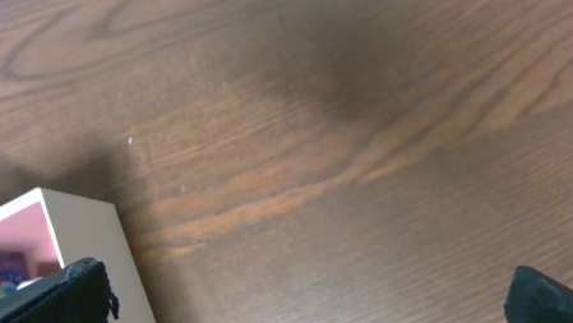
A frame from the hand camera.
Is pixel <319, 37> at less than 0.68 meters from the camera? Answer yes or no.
yes

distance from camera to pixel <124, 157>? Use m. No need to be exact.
Its depth is about 0.39 meters.

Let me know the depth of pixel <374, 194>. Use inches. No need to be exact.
Depth: 14 inches.

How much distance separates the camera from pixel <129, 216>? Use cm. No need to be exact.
Pixel <129, 216> sits about 38 centimeters away.

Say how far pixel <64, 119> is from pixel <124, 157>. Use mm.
It comes to 79 millimeters.

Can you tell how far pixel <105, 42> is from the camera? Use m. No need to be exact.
It's 0.42 meters away.

